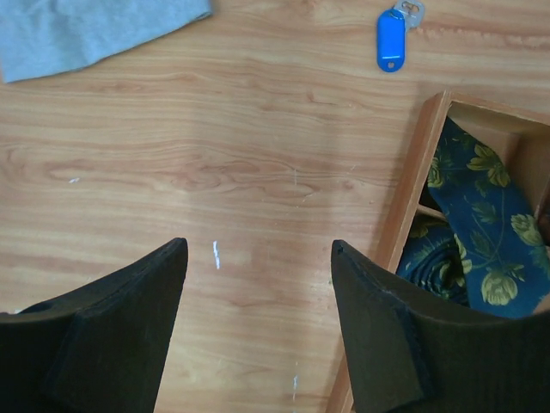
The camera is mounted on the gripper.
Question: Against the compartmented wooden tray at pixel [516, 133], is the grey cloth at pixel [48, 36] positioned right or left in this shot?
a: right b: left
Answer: b: left

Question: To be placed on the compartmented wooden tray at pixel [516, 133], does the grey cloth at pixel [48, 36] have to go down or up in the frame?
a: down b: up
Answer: a: down

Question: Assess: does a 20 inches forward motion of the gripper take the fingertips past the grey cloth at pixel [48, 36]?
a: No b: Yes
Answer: b: Yes

